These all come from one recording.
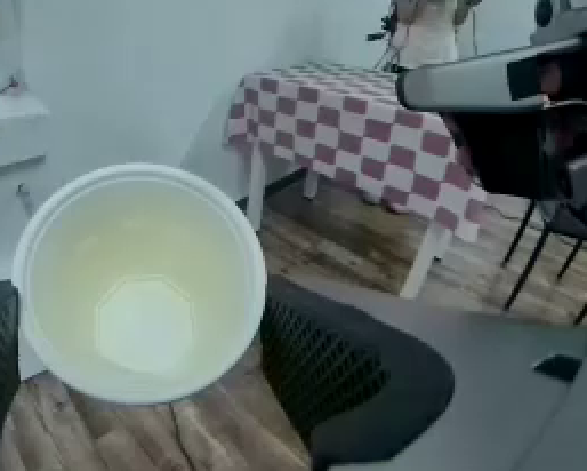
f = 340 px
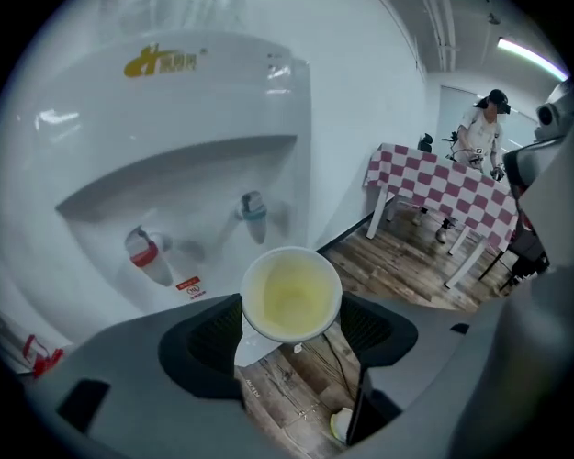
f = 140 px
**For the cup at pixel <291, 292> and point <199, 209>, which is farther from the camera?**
Point <199, 209>.

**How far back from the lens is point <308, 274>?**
Around 98mm.

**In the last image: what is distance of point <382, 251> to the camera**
Around 902mm.

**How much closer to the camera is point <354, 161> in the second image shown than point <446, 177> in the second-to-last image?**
351mm.

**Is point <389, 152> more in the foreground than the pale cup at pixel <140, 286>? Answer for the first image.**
Nope.

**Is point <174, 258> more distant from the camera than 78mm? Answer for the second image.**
Yep.

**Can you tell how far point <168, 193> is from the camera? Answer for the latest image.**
Around 96mm.

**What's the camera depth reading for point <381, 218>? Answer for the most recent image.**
Around 1242mm.

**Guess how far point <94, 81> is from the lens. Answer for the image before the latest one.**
Around 794mm.

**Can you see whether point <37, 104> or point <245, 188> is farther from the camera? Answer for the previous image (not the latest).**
Point <245, 188>.

